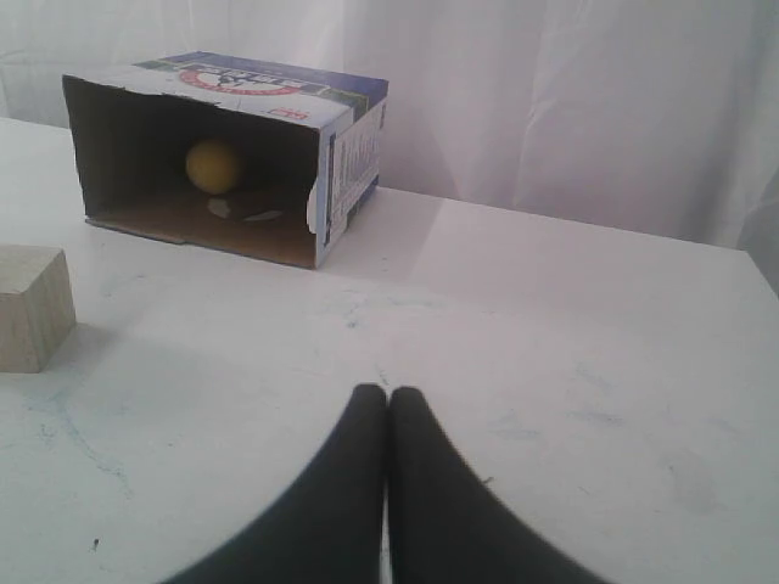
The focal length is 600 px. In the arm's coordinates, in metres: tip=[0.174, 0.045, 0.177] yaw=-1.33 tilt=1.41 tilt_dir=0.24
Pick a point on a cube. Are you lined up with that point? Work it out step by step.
Cube: at (31, 308)
Spot straight below the gripper: below the image
Gap right in the image ≈ -0.212 m
Gap up in the image ≈ 0.228 m
Image right, in the arm's axes = (cos(yaw), sin(yaw)) = (cos(-1.33), sin(-1.33)) = (0.238, -0.971)
Image up, in the arm's axes = (-sin(yaw), cos(yaw)) = (0.971, 0.238)
Move = gap right · image right + gap up · image up = -0.212 · (0.238, -0.971) + 0.228 · (0.971, 0.238) = (0.171, 0.260) m
Target = tip + move = (0.174, 0.045) + (0.171, 0.260) = (0.345, 0.305) m
Distance to move = √(0.171² + 0.260²) = 0.311 m
Lined up (within 0.02 m)? 0.311 ≥ 0.02, so no
